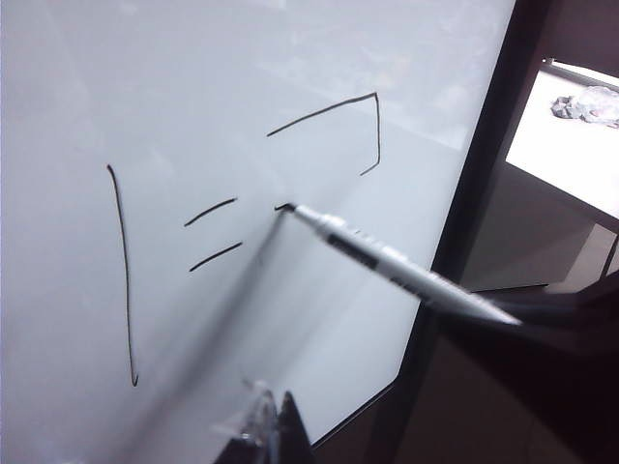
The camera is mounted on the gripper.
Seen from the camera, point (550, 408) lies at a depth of 18.5 centimeters.
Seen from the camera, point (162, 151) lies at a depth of 17.7 centimeters.
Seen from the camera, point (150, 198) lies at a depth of 18.4 centimeters.
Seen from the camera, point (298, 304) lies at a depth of 29.9 centimeters.
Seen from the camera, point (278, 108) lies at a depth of 20.4 centimeters.
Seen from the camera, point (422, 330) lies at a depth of 48.3 centimeters.
